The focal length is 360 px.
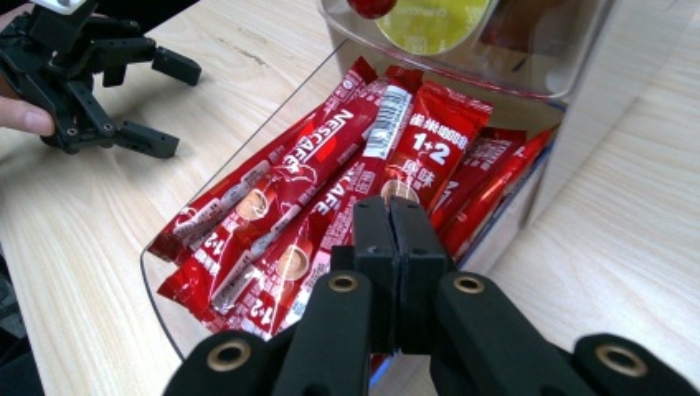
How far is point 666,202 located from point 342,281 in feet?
0.705

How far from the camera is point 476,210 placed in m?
0.131

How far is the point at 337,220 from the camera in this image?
14.7 cm

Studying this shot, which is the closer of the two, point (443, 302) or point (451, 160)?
point (443, 302)

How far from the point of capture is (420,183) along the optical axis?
0.129 metres

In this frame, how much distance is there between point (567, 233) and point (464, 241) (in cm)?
10.4

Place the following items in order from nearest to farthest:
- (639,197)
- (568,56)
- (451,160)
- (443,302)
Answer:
(443,302) → (568,56) → (451,160) → (639,197)

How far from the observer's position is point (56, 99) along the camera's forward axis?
251 millimetres

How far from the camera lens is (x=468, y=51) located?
127 millimetres

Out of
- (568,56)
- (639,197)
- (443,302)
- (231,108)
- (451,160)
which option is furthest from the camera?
(231,108)

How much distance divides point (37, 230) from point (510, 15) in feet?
1.149

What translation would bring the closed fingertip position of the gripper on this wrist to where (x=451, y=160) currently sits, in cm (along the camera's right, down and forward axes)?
(3.1, -2.3, 2.7)

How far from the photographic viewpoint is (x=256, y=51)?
0.360 metres

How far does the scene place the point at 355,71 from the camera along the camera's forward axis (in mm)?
188

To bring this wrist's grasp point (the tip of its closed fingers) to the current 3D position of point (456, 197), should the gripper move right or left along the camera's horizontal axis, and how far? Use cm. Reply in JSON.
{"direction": "right", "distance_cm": 3.3}

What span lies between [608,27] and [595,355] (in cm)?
8.6

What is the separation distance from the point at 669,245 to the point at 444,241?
0.142 meters

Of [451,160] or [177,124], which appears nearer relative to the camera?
[451,160]

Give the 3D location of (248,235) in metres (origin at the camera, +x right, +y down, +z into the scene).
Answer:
(-0.044, 0.016, 0.156)

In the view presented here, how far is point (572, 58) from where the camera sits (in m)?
0.105

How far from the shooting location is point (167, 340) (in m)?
0.208

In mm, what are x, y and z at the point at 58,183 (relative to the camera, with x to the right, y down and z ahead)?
(-250, -13, 306)

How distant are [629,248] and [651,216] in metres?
0.024

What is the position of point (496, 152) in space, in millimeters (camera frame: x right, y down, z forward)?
(61, -19, 148)

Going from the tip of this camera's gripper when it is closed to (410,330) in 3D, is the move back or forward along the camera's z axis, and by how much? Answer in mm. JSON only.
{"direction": "back", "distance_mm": 34}

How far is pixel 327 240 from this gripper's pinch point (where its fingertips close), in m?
0.038

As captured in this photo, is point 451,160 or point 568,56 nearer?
point 568,56
